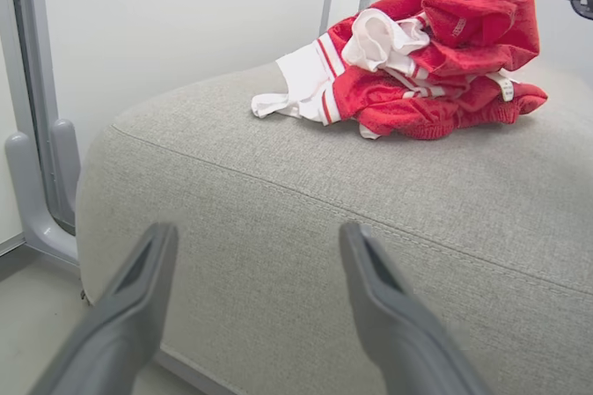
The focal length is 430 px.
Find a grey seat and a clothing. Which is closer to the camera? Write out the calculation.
Grey seat: pixel (508, 208), depth ≈ 30.6 cm
Clothing: pixel (403, 68), depth ≈ 37.4 cm
Depths: 30.6 < 37.4
Closer to the camera: grey seat
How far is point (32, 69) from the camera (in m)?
0.621
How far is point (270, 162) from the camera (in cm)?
35.8
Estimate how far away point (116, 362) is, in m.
0.072
